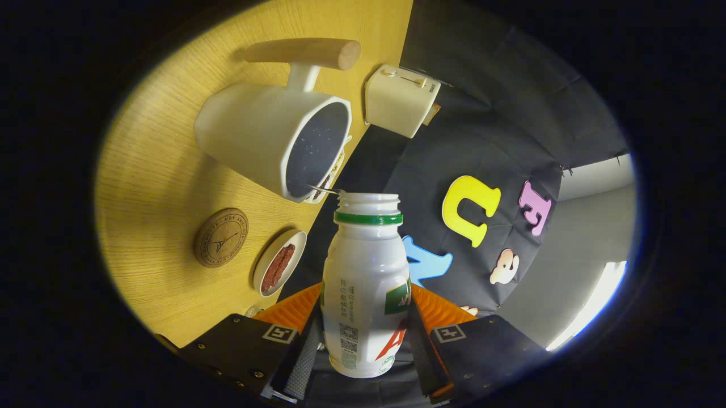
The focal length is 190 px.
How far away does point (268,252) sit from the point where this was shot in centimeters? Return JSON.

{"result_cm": 28.9}

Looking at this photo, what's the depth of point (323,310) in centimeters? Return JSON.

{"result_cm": 10.1}

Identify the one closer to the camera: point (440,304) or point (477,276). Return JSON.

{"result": "point (440,304)"}

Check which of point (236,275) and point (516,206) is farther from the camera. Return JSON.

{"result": "point (516,206)"}

